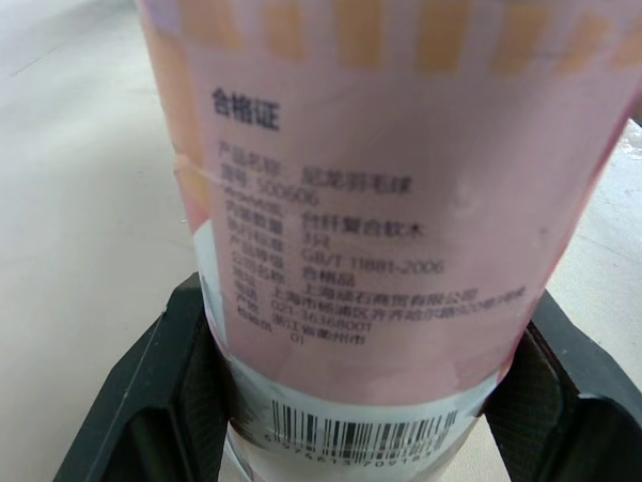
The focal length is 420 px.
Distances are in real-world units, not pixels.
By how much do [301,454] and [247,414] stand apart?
1.1 cm

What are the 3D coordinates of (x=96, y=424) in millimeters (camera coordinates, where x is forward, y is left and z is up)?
(57, 31, -25)

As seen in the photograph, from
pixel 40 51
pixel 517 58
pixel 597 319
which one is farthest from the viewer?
pixel 40 51

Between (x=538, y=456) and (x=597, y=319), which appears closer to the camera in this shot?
(x=538, y=456)

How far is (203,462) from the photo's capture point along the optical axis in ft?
0.20

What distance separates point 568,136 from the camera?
0.162ft

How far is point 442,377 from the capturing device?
0.06 metres

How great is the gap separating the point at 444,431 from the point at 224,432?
3.8 cm

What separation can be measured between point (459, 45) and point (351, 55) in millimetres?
11

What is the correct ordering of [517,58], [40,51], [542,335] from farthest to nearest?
[40,51] > [542,335] > [517,58]

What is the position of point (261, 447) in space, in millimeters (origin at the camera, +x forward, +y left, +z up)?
(72, 10, -35)

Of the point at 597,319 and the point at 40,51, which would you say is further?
the point at 40,51

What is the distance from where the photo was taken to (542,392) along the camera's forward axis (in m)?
0.06

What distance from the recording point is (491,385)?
65 mm

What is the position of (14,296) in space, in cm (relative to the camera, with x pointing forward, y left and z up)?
(13.1, 9.7, -1.8)

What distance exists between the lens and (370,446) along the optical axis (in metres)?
0.06

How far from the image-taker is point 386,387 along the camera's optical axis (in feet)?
0.18

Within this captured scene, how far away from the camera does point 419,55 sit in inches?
1.67

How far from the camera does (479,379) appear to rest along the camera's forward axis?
0.06m

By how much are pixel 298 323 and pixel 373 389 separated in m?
0.01

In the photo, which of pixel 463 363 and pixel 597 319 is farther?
pixel 597 319
